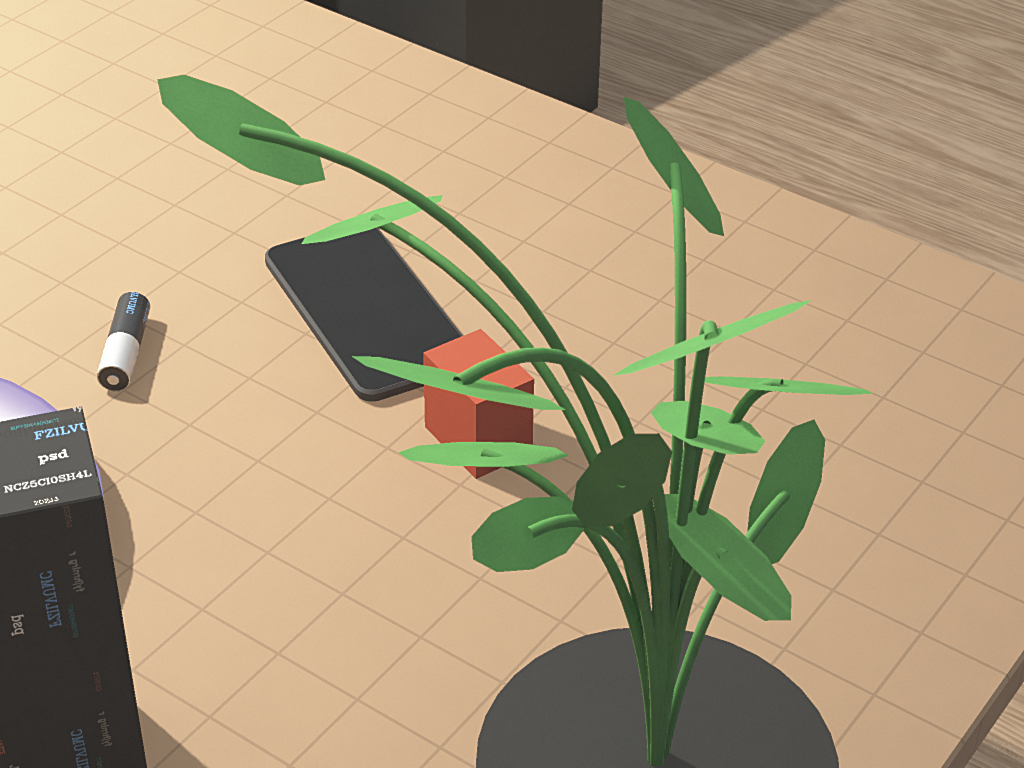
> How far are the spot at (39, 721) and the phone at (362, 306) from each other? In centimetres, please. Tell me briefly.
Straight line: 36.9 cm.
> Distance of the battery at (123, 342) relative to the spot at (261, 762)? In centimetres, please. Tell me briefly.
Looks like 29.1 cm.
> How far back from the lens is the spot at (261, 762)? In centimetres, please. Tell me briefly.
Roughly 90.6 cm.
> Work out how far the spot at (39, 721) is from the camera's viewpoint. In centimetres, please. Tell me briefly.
The camera is 84.3 cm from the spot at (39, 721).
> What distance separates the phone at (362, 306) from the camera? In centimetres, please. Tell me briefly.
I'd say 114.3 cm.
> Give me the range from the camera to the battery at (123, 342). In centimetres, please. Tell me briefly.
Somewhere near 110.1 cm.
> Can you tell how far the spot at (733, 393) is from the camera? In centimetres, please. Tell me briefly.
About 110.3 cm from the camera.
